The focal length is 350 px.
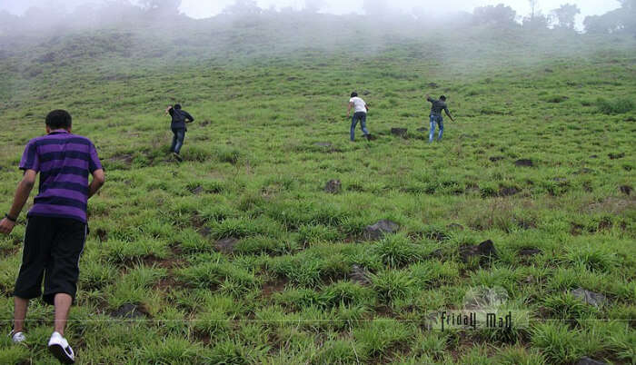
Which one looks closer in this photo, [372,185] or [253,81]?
[372,185]

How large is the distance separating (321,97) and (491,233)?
19.6m

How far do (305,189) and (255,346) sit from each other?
17.3 feet

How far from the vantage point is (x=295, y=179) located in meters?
9.26

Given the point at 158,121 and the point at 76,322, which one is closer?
the point at 76,322

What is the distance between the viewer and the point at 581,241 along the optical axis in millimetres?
5320

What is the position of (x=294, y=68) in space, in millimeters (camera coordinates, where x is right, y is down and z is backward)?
(-2344, -11538, -35625)

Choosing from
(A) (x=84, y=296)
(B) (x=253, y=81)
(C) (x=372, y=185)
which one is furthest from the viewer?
(B) (x=253, y=81)

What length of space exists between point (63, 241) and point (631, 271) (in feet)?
21.8

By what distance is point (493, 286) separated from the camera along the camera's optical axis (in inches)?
171

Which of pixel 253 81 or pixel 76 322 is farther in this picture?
pixel 253 81

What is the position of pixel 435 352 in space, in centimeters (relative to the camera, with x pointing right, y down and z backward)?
(112, 162, -335)

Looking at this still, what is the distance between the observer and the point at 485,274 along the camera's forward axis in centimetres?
457

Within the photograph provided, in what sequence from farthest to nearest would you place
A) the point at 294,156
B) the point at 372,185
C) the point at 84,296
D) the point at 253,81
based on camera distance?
the point at 253,81, the point at 294,156, the point at 372,185, the point at 84,296

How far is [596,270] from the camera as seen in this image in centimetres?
457

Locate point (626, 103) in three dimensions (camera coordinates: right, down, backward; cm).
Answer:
(1548, -399, -1767)

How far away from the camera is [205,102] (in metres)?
24.1

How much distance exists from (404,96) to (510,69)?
14.1 metres

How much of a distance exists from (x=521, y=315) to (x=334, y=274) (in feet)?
7.39

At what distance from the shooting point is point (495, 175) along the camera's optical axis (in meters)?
9.77

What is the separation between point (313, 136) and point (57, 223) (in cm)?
1222

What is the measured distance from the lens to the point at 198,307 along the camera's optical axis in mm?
4207

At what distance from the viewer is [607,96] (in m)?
20.3
